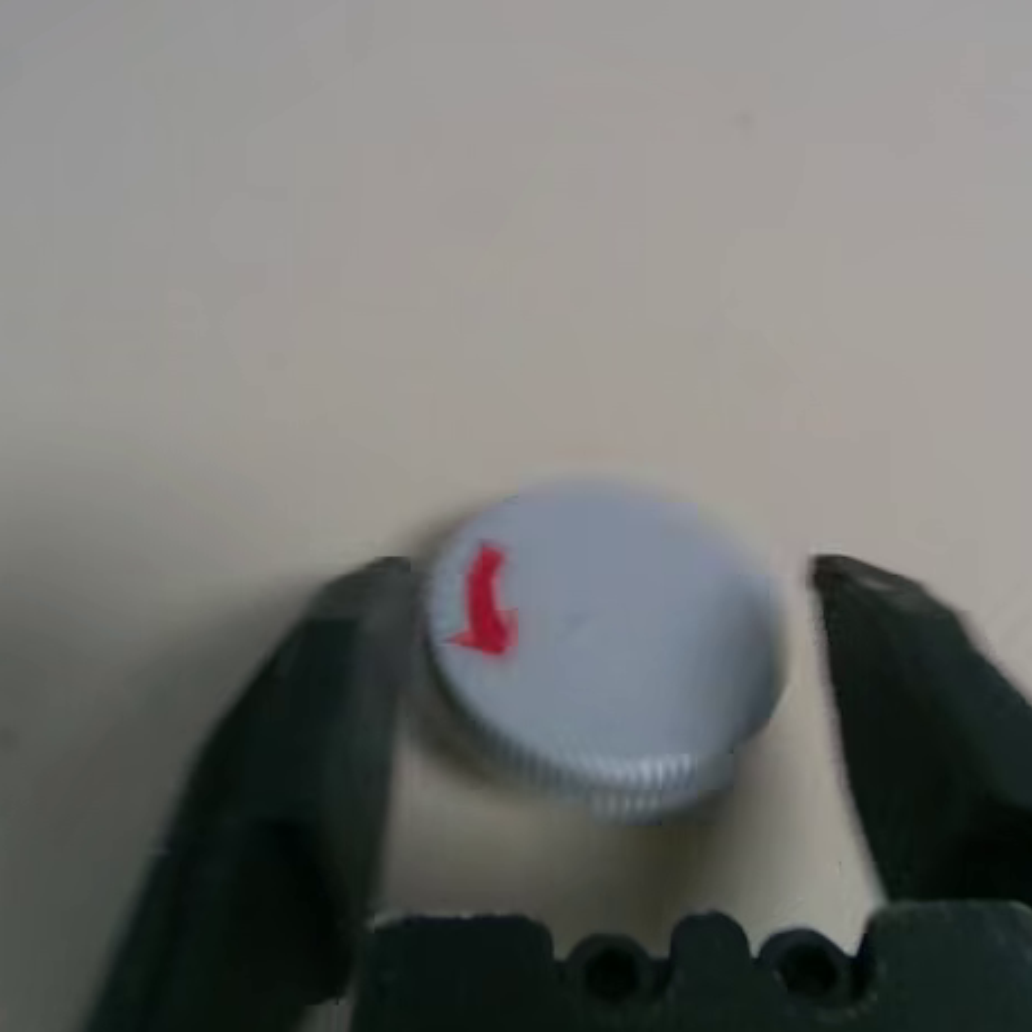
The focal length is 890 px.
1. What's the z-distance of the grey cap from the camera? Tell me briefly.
The estimated depth of the grey cap from the camera is 11.6 cm.
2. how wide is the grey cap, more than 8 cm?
No
